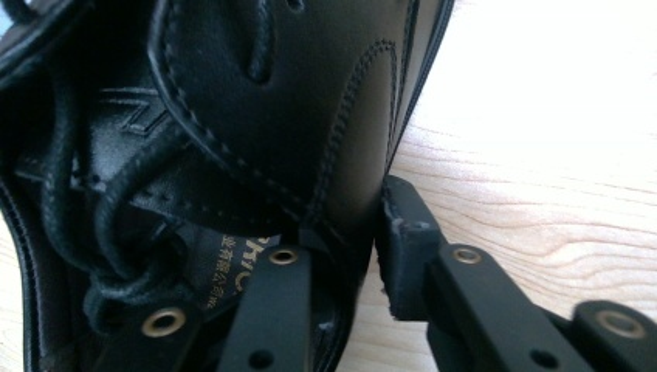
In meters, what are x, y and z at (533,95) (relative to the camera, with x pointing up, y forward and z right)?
(0.035, 0.130, 0.080)

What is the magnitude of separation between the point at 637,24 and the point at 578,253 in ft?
0.285

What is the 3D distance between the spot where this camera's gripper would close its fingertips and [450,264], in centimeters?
4.6

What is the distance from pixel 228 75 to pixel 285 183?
23mm

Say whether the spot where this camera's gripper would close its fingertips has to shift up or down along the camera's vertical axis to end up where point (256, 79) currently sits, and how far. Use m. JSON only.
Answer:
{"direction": "up", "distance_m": 0.027}

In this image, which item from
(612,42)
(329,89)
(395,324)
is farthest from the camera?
(395,324)

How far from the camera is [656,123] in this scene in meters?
0.123

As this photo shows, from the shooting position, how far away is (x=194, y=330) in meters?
0.056

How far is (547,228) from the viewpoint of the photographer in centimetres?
13.6

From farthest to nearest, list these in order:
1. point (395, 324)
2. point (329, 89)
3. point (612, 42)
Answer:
point (395, 324)
point (612, 42)
point (329, 89)

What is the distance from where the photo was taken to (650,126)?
0.123m

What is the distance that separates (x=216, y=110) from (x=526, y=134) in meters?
0.122

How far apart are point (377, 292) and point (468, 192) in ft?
0.199

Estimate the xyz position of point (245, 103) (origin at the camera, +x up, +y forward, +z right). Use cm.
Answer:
(1.6, 6.5, -1.6)

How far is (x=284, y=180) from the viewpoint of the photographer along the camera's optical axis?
0.066 m

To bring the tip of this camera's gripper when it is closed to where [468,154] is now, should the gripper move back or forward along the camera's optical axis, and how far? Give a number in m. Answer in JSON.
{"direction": "forward", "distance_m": 0.026}

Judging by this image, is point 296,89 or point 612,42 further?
point 612,42

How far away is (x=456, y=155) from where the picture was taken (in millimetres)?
140

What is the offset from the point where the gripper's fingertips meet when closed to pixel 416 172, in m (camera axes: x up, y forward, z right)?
(0.012, 0.032, 0.029)

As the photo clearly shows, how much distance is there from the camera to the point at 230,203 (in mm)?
69

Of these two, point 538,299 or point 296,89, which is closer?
point 296,89

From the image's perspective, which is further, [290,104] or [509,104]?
[509,104]

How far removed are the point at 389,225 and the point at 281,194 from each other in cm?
3.2

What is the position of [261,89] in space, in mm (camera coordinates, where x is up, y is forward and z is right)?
(19, 66, -13)

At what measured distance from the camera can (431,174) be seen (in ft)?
0.469

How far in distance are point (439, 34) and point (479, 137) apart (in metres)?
0.044

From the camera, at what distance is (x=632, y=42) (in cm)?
12.1
